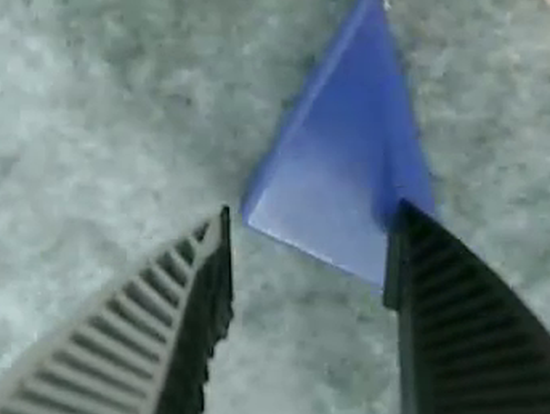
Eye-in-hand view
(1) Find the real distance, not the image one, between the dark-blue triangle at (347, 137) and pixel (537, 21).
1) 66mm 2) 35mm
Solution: 2
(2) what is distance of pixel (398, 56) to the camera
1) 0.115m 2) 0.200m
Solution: 1
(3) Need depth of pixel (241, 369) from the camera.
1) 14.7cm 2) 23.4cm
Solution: 1
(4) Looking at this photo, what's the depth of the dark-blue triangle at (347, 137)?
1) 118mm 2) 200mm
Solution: 1
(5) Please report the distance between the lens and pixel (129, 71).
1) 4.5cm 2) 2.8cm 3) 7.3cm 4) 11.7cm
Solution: 4
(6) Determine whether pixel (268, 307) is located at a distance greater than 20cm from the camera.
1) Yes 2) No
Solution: 2
